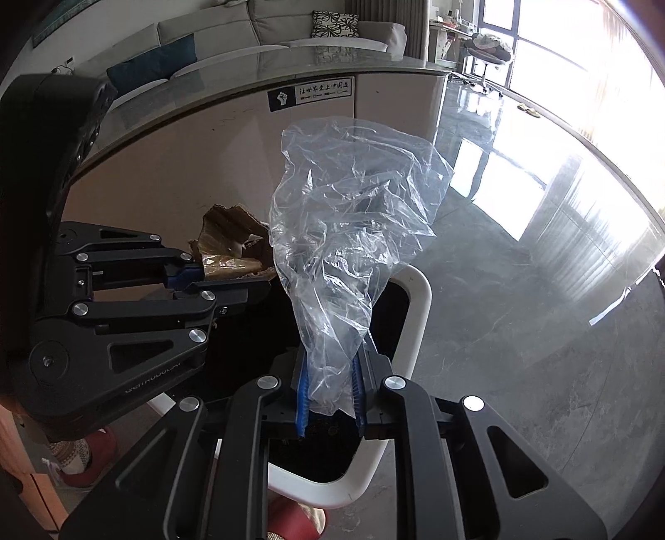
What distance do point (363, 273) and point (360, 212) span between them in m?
0.037

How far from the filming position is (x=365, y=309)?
0.105 metres

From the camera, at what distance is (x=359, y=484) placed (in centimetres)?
11.9

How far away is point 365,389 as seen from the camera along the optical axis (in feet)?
0.255

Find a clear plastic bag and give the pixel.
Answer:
[349, 224]

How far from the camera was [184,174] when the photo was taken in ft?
0.811

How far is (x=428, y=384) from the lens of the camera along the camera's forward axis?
0.413m

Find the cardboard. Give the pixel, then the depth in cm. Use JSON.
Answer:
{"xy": [233, 249], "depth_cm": 15.7}

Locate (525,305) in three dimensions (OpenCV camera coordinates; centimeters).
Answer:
(47.9, 7.7, 49.5)

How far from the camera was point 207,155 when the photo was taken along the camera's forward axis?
0.248 meters

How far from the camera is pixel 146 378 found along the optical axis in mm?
60

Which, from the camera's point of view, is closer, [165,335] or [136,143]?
[165,335]

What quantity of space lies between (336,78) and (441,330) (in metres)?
0.473

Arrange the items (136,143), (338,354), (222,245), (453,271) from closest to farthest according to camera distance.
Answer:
(338,354)
(222,245)
(136,143)
(453,271)

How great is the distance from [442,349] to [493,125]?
168.9cm

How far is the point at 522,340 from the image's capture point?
17.46 inches

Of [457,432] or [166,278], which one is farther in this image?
[166,278]

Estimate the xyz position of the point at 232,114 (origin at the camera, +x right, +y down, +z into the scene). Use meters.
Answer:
(-0.111, -0.178, 0.227)

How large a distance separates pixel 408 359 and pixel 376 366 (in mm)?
89
